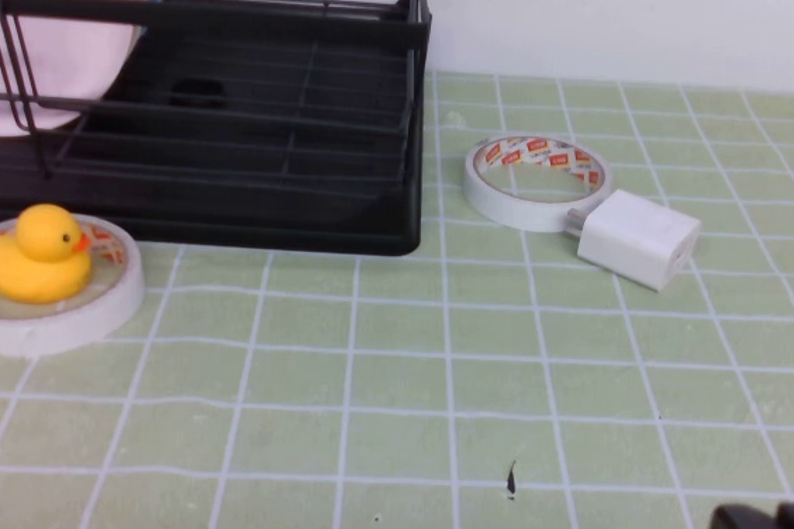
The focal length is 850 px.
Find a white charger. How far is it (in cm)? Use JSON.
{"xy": [639, 238], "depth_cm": 47.2}
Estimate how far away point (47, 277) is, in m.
0.416
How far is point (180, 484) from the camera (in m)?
0.355
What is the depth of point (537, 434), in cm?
39.2
